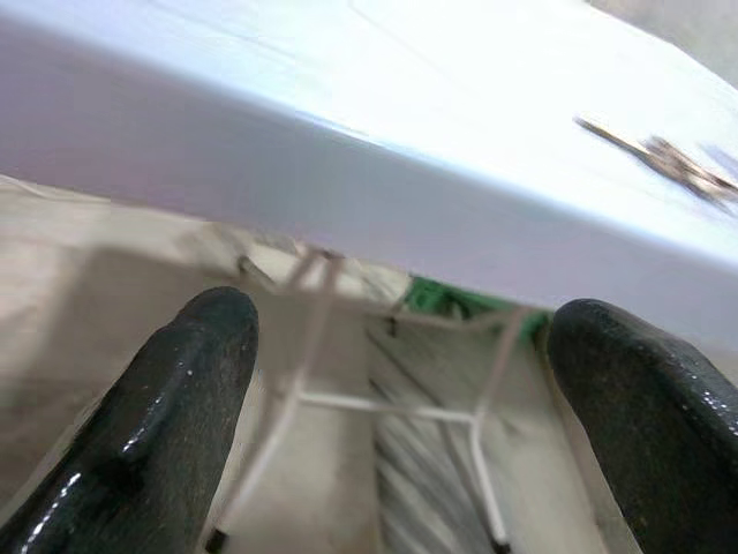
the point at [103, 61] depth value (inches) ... 4.2
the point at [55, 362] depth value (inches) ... 31.7
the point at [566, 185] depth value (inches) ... 6.4
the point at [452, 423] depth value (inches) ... 37.3
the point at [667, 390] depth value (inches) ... 2.6
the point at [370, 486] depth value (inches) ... 32.4
